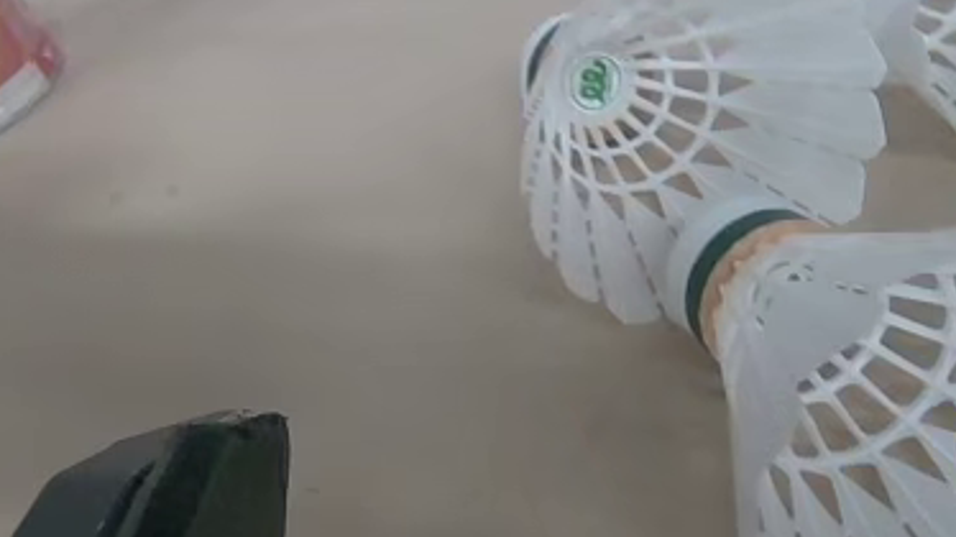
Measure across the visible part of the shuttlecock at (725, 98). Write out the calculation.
Real size ≈ 6.5 cm
Opposite edges: (527, 200), (866, 26)
Size in pixels = √((866 - 527)² + (200 - 26)²) = 381 px
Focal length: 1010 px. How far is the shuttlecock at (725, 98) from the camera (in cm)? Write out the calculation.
Depth = focal length × real size / size in pixels = 1010 × 6.5 / 381 = 17.2 cm
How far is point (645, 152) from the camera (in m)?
0.180
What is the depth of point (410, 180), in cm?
21.6
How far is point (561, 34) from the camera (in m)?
0.190
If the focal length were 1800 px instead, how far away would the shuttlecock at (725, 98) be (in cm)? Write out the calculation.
Depth = focal length × real size / size in pixels = 1800 × 6.5 / 381 = 30.7 cm
